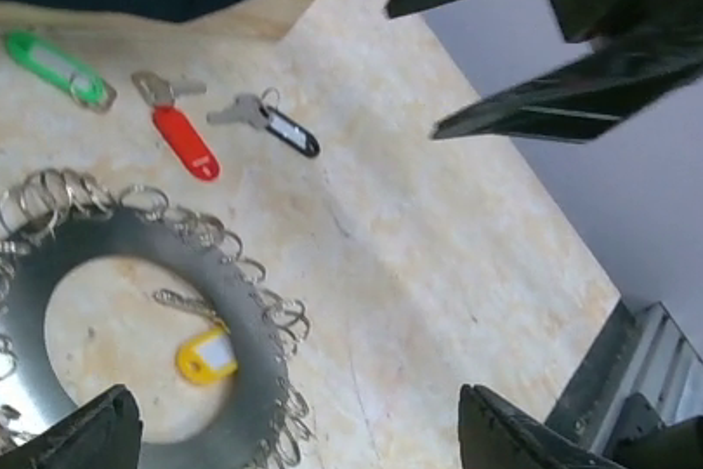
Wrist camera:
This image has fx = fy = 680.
[request] Is it false that the green-tagged key @ (30,49) sits left of the photo's centre?
[reply] No.
[request] Would shifting the yellow-tagged key @ (207,358) a little to the right in the picture bring it closer to the green-tagged key @ (30,49) there?
[reply] No.
[request] Sorting the green-tagged key @ (30,49) and the yellow-tagged key @ (207,358) by pixel row counted from the top, smallest first, which ends up first in the list: the green-tagged key @ (30,49) or the yellow-tagged key @ (207,358)?
[reply] The green-tagged key.
